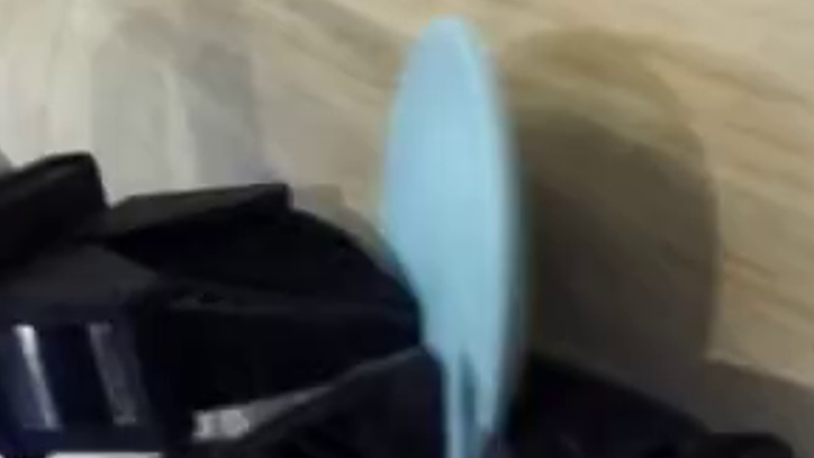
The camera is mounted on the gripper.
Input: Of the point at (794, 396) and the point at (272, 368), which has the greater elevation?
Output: point at (272, 368)
